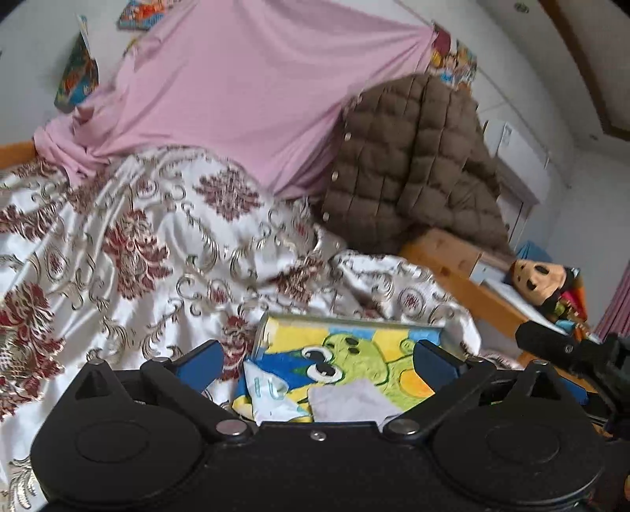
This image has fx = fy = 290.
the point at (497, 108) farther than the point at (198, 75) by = 0.622 meters
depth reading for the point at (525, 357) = 0.476 meters
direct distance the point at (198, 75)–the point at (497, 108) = 1.721 meters
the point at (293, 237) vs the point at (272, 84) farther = the point at (272, 84)
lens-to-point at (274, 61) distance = 0.883 meters
